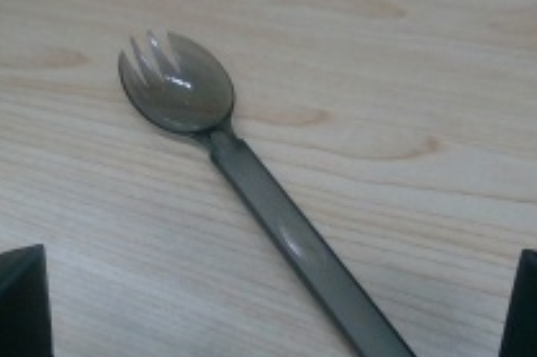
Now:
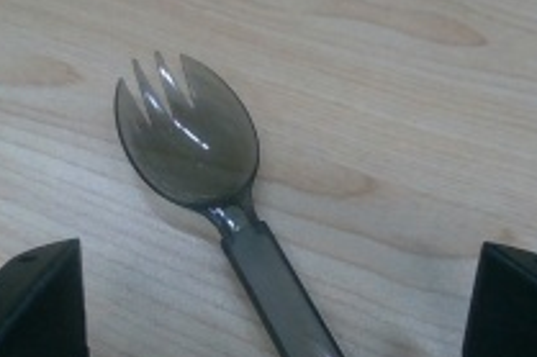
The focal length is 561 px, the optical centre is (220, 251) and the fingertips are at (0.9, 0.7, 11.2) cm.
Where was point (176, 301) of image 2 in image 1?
[177, 204]
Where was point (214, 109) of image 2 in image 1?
[195, 62]
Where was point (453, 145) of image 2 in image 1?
[385, 84]
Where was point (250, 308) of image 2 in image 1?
[239, 203]
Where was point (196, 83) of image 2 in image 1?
[179, 47]
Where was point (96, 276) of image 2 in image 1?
[114, 193]
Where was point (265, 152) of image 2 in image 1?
[239, 96]
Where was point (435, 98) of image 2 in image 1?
[369, 54]
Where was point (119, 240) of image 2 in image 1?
[129, 167]
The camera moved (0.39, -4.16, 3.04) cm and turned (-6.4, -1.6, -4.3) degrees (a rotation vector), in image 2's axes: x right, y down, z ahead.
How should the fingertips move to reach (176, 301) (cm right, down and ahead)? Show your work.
In image 1: (177, 204)
Lens distortion: small
With the camera's turn undone = (177, 204) rotated by (6.4, 1.6, 4.3) degrees = (198, 138)
Shift in y = 138 - 301 = -163 px
Pixels from centre = 138 - 251 = -113 px
Depth = (focal length * move down - pixels from centre * move ahead) / shift = (561 * (-4.16) - (-113) * 3.04) / (-163) = (-2333.76 - (-343.52)) / (-163) = -1990.24 / (-163) = 12.2 cm
Right of the camera = (x - centre x) * depth / focal length = (176 - 220) * 12.2 / 561 = -1.0 cm
Down from the camera = (y - centre y) * depth / focal length = (301 - 251) * 12.2 / 561 = 1.1 cm
Offset = (right, down, depth) - fingertips = (-1.0, 1.1, 12.2) - (0.9, 0.7, 11.2) = (-1.9, 0.4, 1.0) cm
Between the fingers? maybe
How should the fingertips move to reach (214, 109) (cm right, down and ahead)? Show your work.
In image 1: (195, 62)
Lens distortion: small
With the camera's turn undone = (195, 62) rotated by (6.4, 1.6, 4.3) degrees = (227, -11)
Shift in y = -11 - 109 = -120 px
Pixels from centre = -11 - 251 = -262 px
Depth = (focal length * move down - pixels from centre * move ahead) / shift = (561 * (-4.16) - (-262) * 3.04) / (-120) = (-2333.76 - (-796.48)) / (-120) = -1537.28 / (-120) = 12.8 cm
Right of the camera = (x - centre x) * depth / focal length = (214 - 220) * 12.8 / 561 = -0.1 cm
Down from the camera = (y - centre y) * depth / focal length = (109 - 251) * 12.8 / 561 = -3.2 cm
Offset = (right, down, depth) - fingertips = (-0.1, -3.2, 12.8) - (0.9, 0.7, 11.2) = (-1.0, -3.9, 1.6) cm
Between the fingers? no
